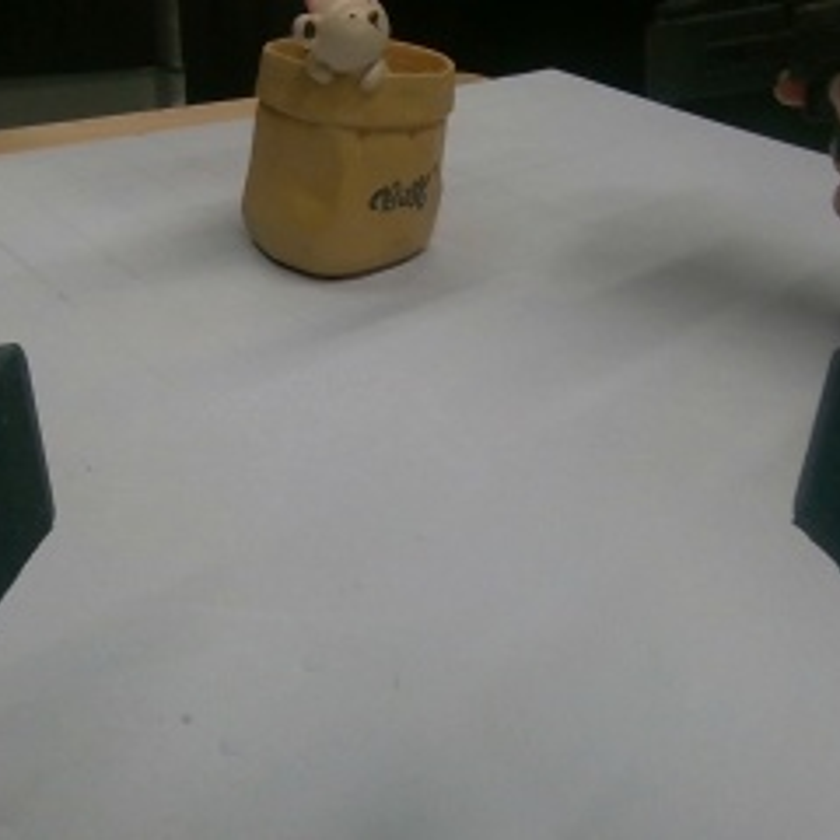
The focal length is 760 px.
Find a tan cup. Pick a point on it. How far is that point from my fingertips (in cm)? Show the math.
Where the fingertips would meet: pixel (419, 387), depth: about 10.8 cm
Tan cup: pixel (341, 201), depth: about 28.8 cm
Forward = object depth - fingertip depth = 28.8 - 10.8 = 18.0 cm
Right of the fingertips: about -2.2 cm
Down from the fingertips: about -7.9 cm
Total distance = sqrt(forward^2 + right^2 + down^2) = sqrt(18.0^2 + (-2.2)^2 + (-7.9)^2) = 19.8 cm
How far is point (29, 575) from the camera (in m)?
0.173
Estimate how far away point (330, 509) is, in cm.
20.1
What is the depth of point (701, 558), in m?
0.202
